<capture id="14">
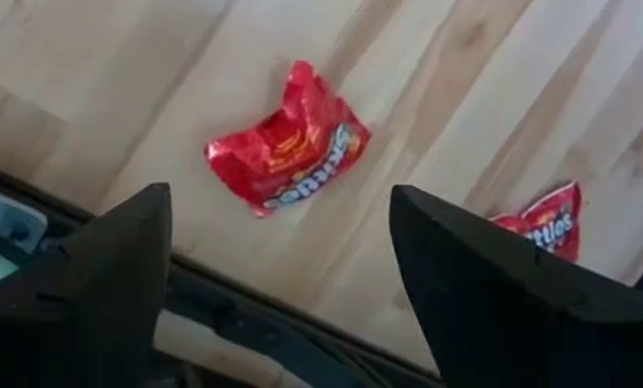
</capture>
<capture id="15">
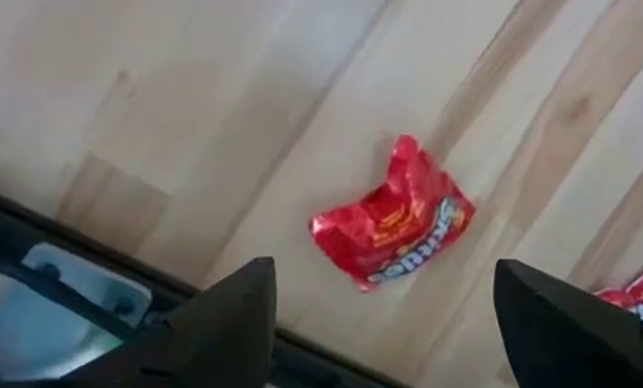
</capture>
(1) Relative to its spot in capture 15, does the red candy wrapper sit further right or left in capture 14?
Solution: left
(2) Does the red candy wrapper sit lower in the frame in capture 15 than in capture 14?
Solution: yes
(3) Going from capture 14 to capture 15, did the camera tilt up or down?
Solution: up
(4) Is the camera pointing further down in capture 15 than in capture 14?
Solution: no
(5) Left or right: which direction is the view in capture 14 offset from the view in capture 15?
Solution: right
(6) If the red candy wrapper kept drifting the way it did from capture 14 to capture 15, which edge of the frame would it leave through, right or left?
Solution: right
